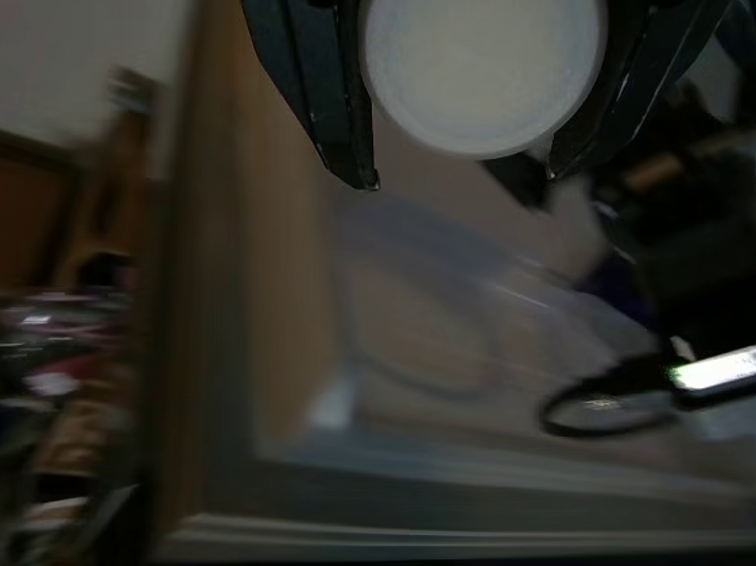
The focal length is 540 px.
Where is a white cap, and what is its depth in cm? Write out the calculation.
Location: (483, 35)
Edges: (361, 6), (602, 57)
Apparent span = sqrt((602 - 361)**2 + (57 - 6)**2) = 246 px
Physical span ~ 3.6 cm
Distance = focal length * physical span / apparent span = 540 * 3.6 / 246 = 7.9 cm
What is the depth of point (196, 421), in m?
0.188
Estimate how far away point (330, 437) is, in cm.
20.7
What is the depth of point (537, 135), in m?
0.087
